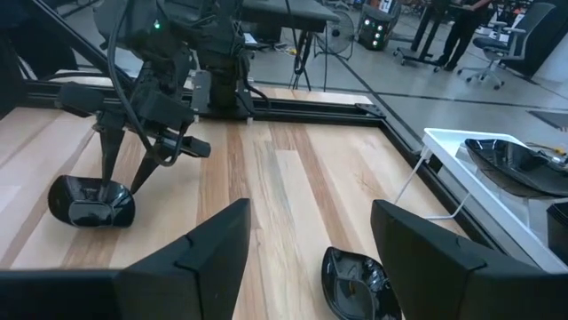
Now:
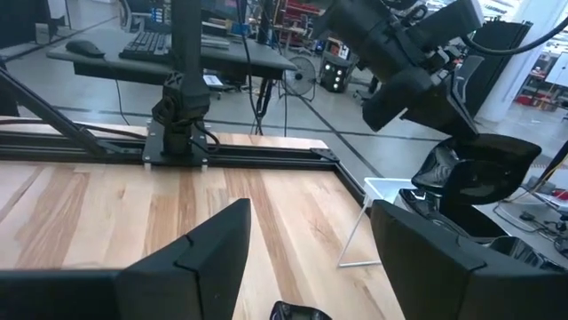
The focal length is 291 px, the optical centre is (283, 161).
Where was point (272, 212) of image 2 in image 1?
[318, 165]
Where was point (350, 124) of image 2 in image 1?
[388, 84]
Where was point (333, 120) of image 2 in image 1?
[370, 80]
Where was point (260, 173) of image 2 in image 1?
[305, 127]
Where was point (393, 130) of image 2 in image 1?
[435, 91]
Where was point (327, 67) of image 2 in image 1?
[367, 22]
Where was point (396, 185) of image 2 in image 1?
[459, 136]
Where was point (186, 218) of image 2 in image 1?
[236, 167]
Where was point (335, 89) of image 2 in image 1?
[375, 46]
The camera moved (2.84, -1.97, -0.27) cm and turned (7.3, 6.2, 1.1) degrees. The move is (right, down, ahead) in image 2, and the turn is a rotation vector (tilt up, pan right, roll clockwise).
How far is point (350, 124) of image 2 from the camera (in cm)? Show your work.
In image 1: (388, 84)
Lens distortion: small
Without the rotation = (388, 84) rotated by (-7.3, -6.2, -1.1) degrees = (350, 123)
Shift in y = 123 - 124 = -1 px, too small to triangulate
Estimated depth ≈ 382.2 cm
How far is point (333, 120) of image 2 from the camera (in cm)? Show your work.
In image 1: (370, 80)
Lens distortion: small
Without the rotation = (370, 80) rotated by (-7.3, -6.2, -1.1) degrees = (334, 119)
Shift in x = 334 - 333 = 1 px, too small to triangulate
Estimated depth ≈ 382.8 cm
